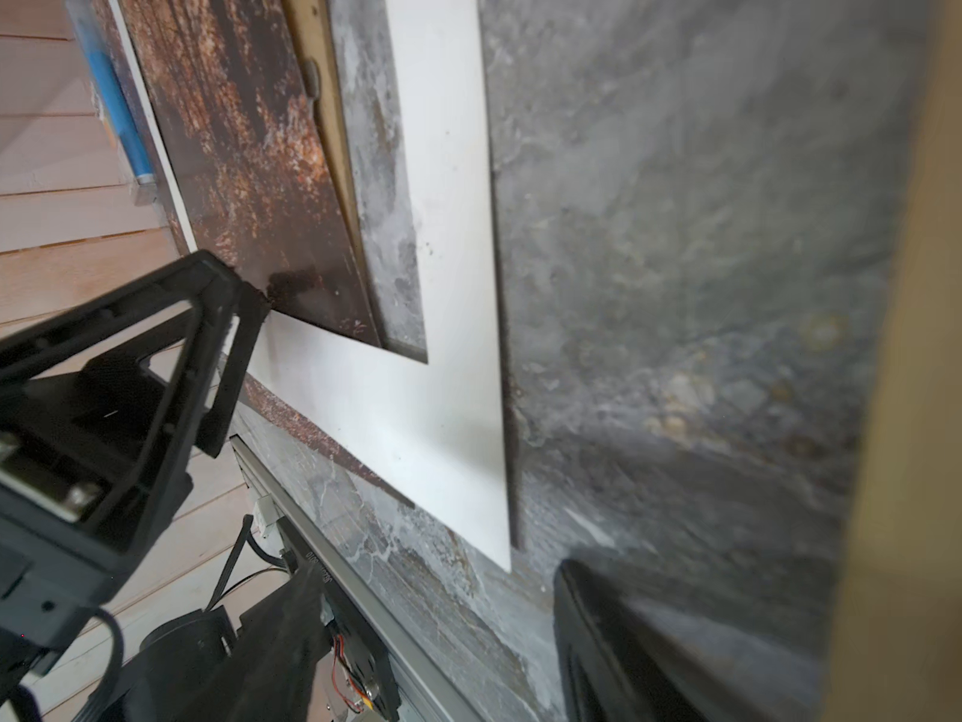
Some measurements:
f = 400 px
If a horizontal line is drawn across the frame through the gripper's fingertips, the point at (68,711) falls below it.
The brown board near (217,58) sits 18 cm from the gripper's fingertips.
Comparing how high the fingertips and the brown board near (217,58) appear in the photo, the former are lower.
